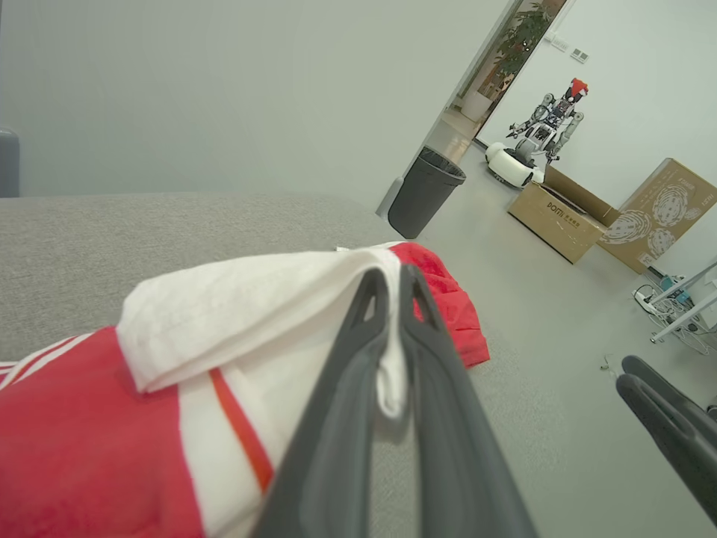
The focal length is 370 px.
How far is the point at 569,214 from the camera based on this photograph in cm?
226.3

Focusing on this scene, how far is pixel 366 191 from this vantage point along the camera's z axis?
3.829 ft

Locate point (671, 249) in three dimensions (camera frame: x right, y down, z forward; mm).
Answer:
(2702, -162, 2927)

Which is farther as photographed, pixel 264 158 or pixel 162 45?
pixel 264 158

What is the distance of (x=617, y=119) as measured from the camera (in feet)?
9.903

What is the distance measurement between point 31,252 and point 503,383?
1.506 feet

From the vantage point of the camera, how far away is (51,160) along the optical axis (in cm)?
59.9

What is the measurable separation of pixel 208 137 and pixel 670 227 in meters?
3.497

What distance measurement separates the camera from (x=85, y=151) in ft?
2.040

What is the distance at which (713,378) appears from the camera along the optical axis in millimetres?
1826

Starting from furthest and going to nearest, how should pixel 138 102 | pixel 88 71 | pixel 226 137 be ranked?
pixel 226 137, pixel 138 102, pixel 88 71

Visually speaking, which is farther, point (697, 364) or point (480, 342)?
point (697, 364)

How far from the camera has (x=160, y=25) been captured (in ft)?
1.816

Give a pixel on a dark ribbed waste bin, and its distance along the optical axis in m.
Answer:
(424, 190), 1.280 m

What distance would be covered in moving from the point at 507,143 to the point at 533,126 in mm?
344

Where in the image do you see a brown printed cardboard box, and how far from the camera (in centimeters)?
[658,214], 277.1 centimeters

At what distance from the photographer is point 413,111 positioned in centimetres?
103.1

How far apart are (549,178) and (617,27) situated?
178.1cm

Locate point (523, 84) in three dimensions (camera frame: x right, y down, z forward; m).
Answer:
(1.689, -1.896, 3.556)
